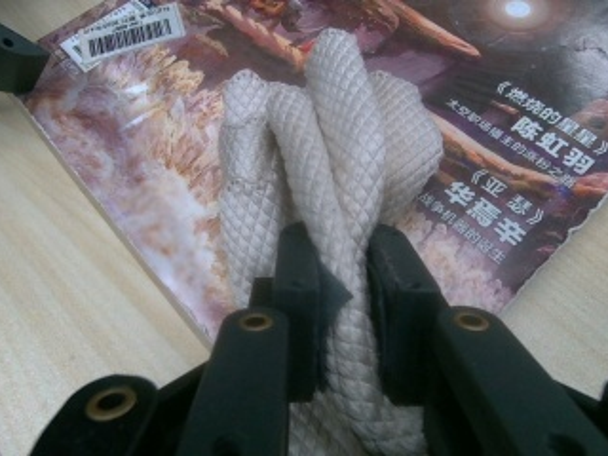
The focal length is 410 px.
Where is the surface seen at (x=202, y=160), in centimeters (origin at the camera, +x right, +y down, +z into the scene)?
(-3.2, -2.1, 13.1)

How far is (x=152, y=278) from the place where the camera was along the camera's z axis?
12.2 centimetres

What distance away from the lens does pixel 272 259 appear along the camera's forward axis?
0.296ft

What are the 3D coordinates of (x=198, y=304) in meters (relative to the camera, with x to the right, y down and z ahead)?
(-0.029, 0.021, 0.113)

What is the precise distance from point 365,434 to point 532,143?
10.4 centimetres

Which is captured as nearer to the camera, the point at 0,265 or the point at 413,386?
the point at 413,386

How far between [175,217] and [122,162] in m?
0.03

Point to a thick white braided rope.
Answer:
(325, 160)

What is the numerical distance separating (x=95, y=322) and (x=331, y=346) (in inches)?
3.05

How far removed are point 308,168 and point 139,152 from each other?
74 millimetres

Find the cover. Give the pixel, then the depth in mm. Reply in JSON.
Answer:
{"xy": [508, 124], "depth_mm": 133}

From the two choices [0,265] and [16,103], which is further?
[16,103]

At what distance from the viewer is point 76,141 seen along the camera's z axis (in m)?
0.14

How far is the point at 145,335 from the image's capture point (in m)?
0.12

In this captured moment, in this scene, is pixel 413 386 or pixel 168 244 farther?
pixel 168 244

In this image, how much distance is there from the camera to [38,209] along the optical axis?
13.3 centimetres

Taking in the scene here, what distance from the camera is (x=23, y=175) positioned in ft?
0.46

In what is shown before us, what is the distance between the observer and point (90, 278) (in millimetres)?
123

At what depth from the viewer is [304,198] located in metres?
0.08
